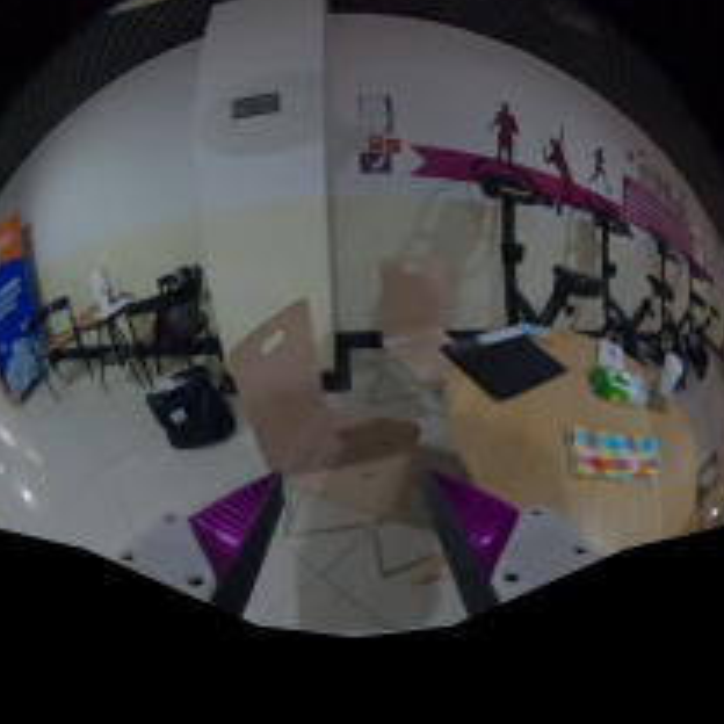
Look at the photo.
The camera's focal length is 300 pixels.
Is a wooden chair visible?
Yes.
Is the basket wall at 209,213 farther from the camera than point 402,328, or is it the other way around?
Not found.
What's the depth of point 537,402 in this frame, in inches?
25.2 inches.
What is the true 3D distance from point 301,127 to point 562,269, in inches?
56.8 inches.
